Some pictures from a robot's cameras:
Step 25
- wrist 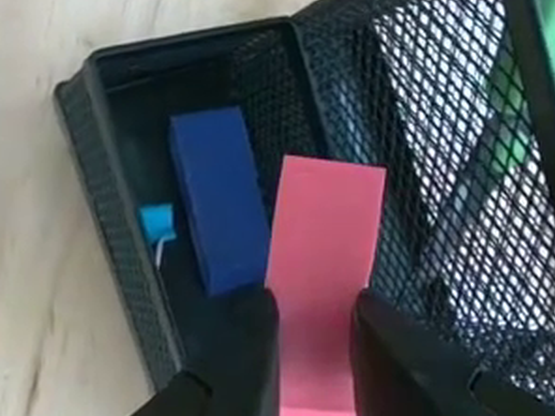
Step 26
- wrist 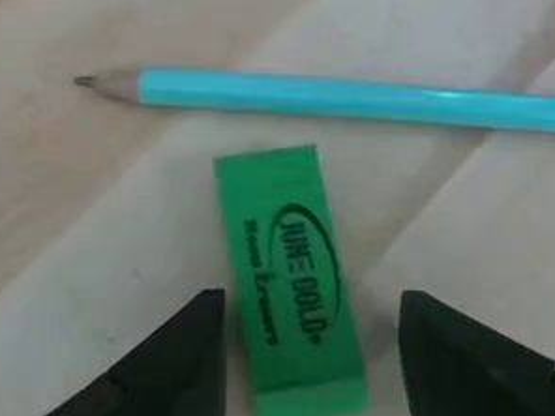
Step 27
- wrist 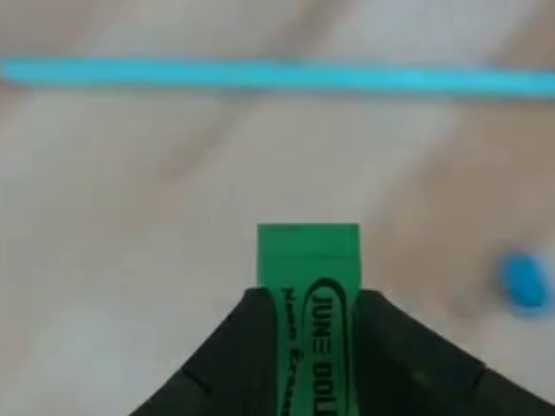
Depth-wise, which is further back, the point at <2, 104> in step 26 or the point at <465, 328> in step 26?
The point at <2, 104> in step 26.

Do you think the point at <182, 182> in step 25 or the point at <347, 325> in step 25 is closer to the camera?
The point at <347, 325> in step 25.

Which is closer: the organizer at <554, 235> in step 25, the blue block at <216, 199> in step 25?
The organizer.

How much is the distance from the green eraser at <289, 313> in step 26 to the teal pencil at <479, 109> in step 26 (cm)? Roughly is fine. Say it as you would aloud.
Five centimetres.

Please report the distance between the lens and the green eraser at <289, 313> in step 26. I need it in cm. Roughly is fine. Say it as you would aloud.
Ten centimetres.

